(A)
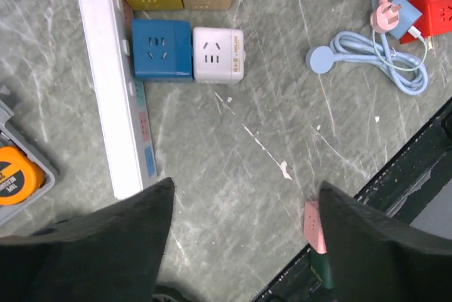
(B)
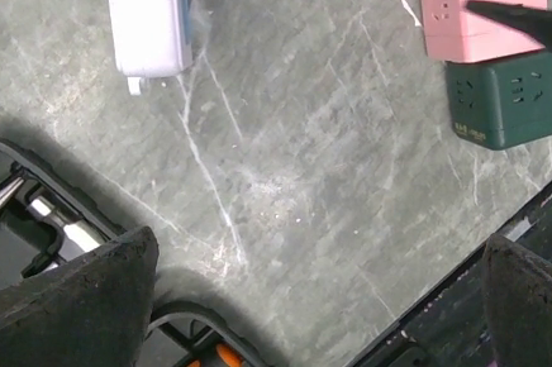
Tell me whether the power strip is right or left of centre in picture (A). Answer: left
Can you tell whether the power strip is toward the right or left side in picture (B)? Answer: left
